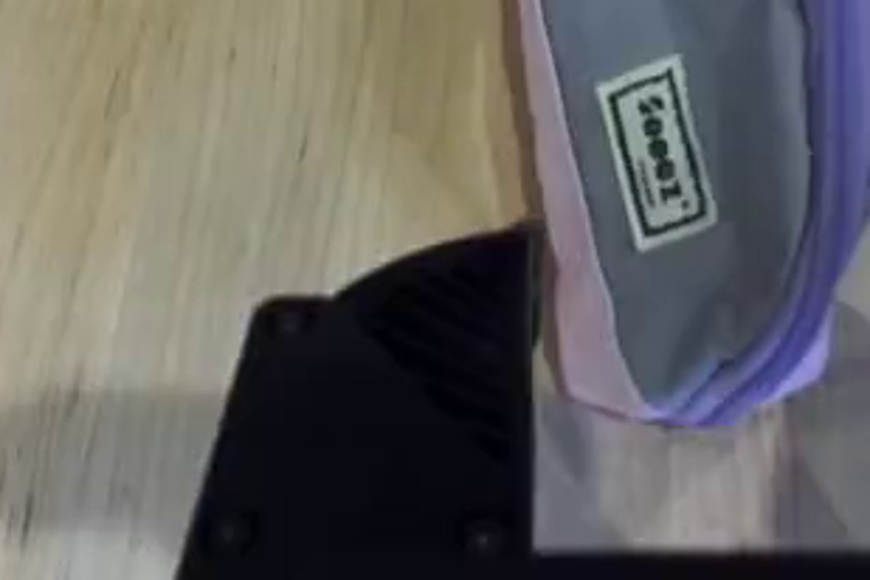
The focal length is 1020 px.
1. I'd like to know the width of the small grey sewn tag. A rough figure will do.
Roughly 19 millimeters.
2. What's the camera depth reading for the small grey sewn tag? A rough figure will do.
224 millimeters, roughly.
3. Tell me how long the small grey sewn tag is, end to end. A rough figure will do.
About 38 millimeters.
